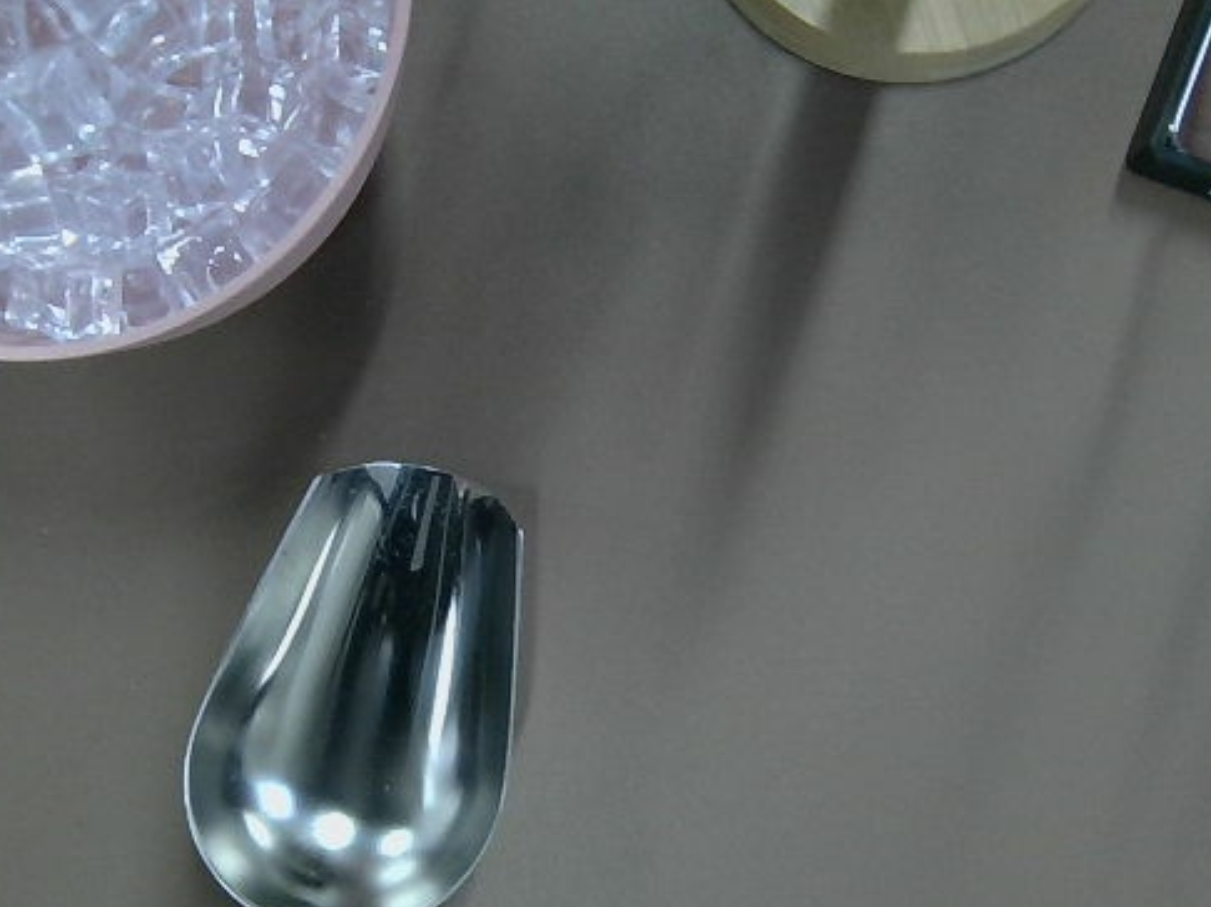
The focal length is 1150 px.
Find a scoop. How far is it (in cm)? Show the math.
Pixel: (365, 731)
Edge pixels: (185, 785), (490, 838)
Size in pixels = sqrt((490 - 185)**2 + (838 - 785)**2) = 310 px
Real size ~ 9.5 cm
Depth = focal length * real size / size in pixels = 1150 * 9.5 / 310 = 35.2 cm
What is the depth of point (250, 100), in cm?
33.6
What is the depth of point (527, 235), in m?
0.386
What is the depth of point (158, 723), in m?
0.395
